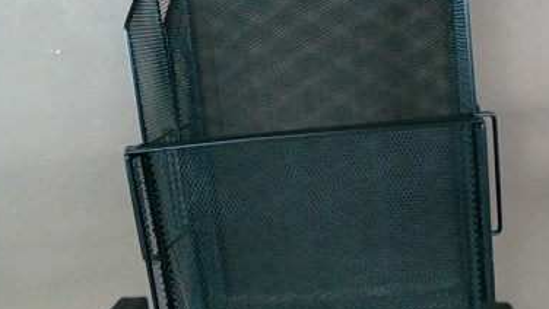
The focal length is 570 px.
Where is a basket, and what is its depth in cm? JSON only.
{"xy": [307, 172], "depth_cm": 54.1}
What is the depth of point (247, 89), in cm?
53.5
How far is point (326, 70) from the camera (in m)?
0.53
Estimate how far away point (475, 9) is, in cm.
52.1
